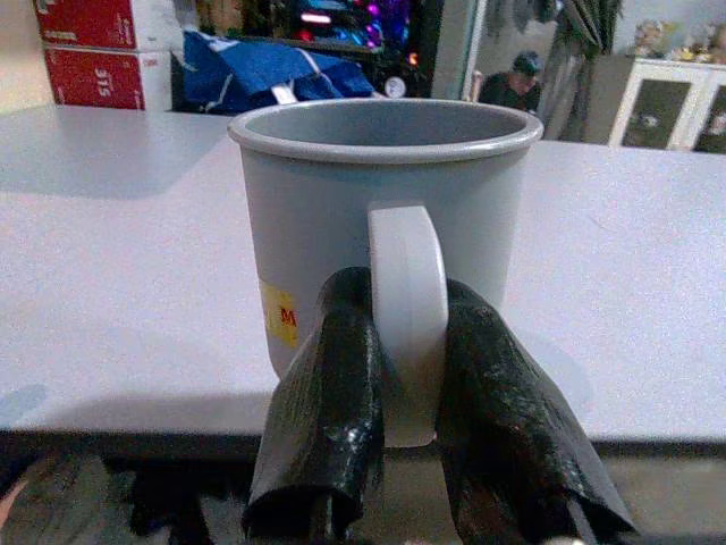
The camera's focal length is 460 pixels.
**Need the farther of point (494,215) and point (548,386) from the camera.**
point (494,215)

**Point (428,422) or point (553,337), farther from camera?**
point (553,337)

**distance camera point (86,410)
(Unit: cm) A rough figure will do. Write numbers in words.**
nineteen centimetres

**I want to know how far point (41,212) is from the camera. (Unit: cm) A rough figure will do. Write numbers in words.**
thirty-seven centimetres

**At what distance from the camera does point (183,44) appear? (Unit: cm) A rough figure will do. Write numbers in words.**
ninety-five centimetres

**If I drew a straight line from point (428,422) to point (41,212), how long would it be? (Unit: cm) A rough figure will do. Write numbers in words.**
forty-one centimetres

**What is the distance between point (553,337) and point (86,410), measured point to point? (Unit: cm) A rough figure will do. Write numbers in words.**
twenty-four centimetres

